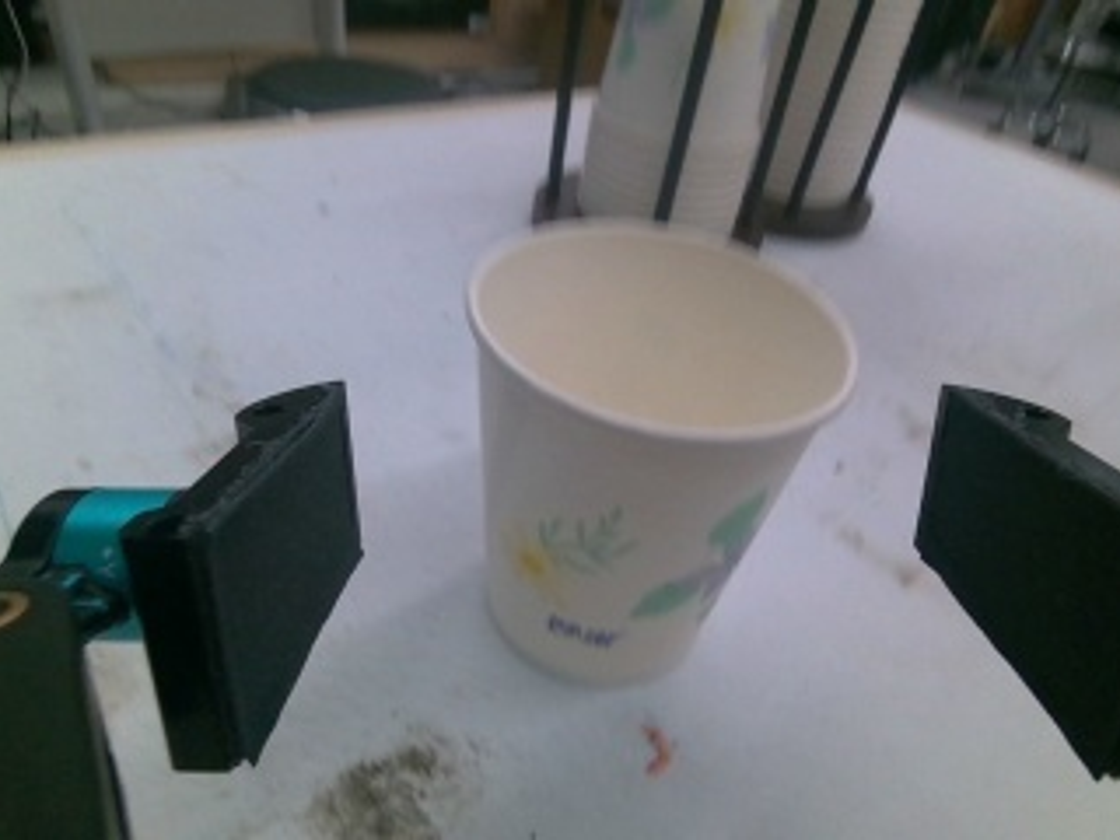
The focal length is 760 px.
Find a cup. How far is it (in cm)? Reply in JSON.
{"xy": [659, 460], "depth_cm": 11.9}
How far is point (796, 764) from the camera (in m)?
0.161
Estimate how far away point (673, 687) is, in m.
0.172
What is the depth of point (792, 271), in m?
0.353
